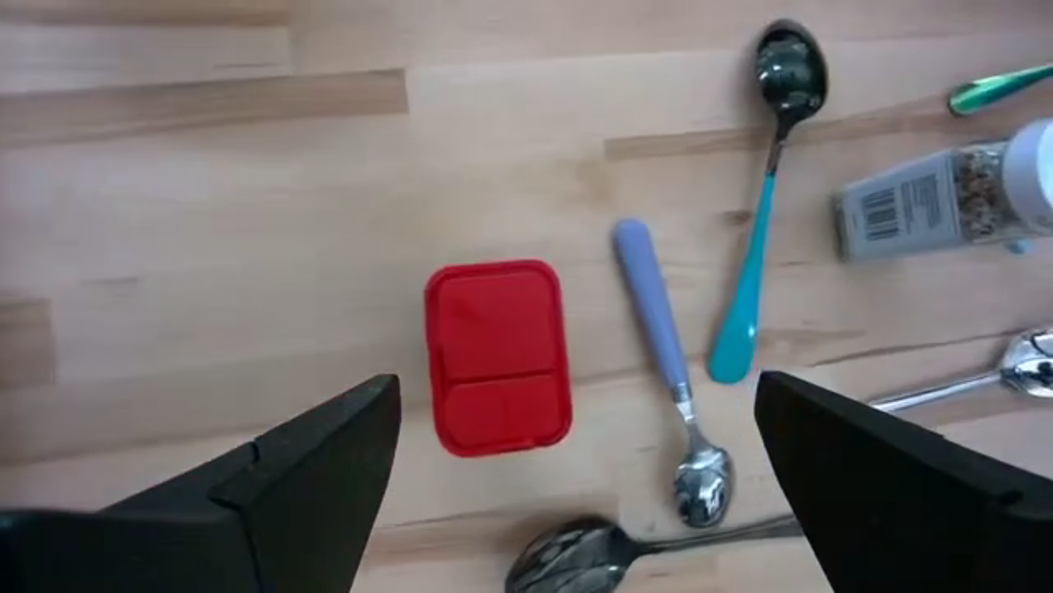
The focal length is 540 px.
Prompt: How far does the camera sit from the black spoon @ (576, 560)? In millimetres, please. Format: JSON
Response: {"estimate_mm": 242}

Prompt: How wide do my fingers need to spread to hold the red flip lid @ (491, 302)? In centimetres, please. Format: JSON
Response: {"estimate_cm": 4.7}

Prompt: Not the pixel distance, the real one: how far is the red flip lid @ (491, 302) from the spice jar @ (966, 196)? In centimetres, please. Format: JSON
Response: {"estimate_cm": 19.7}

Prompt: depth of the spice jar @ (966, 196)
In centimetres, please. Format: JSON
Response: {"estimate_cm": 21.4}

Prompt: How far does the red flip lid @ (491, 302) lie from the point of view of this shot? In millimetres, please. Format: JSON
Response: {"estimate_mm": 184}

